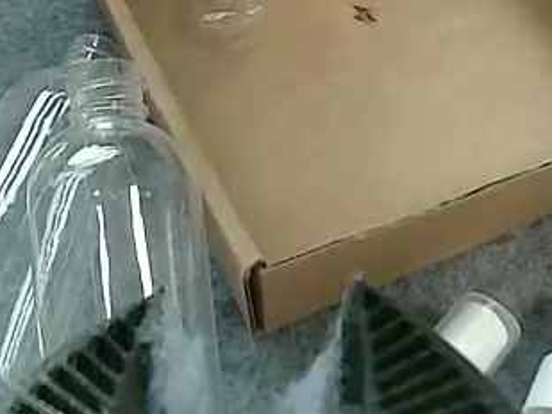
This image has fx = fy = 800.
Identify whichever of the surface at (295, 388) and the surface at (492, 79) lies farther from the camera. The surface at (492, 79)
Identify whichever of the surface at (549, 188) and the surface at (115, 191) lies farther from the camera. The surface at (549, 188)
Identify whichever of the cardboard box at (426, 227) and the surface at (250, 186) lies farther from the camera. The surface at (250, 186)
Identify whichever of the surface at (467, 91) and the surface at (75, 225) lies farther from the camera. The surface at (467, 91)
